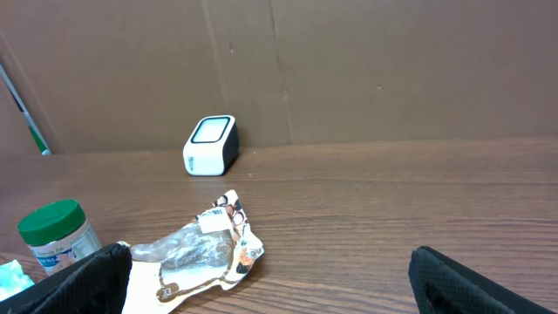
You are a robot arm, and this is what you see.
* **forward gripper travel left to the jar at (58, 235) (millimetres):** 196
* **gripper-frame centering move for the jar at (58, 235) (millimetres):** 266 to the left, 159 down
